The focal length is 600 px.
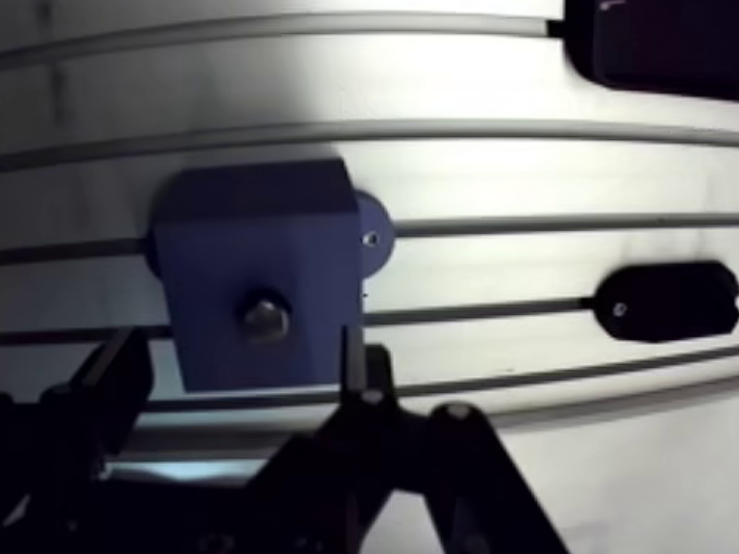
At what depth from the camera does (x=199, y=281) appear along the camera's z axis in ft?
0.701

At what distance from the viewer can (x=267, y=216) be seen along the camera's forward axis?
0.681ft

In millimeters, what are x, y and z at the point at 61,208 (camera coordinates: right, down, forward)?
(-149, -34, 263)

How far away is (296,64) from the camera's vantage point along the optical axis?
249 millimetres

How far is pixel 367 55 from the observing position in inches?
9.91

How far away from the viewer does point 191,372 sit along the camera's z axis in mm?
230

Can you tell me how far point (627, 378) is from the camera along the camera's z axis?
35.8 centimetres

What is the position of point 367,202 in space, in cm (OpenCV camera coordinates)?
(-0.1, -3.5, 27.5)

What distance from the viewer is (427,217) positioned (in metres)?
0.290

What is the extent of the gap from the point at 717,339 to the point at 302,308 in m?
0.296

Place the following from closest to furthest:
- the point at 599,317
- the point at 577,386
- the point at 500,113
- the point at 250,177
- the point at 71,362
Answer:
the point at 250,177, the point at 500,113, the point at 71,362, the point at 599,317, the point at 577,386

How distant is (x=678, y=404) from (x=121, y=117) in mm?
379

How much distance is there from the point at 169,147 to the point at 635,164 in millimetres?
235

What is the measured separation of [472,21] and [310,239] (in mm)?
134

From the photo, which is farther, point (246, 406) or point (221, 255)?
point (246, 406)

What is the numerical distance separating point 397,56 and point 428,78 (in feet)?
0.057

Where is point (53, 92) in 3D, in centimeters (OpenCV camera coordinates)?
(-14.4, -8.5, 23.7)

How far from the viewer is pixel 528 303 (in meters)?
0.328

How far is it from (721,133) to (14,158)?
38.1 cm

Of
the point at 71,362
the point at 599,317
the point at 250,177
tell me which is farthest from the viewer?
the point at 599,317

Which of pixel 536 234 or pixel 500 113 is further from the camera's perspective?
pixel 536 234

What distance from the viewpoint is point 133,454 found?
12.74 inches

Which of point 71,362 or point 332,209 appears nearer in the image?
point 332,209
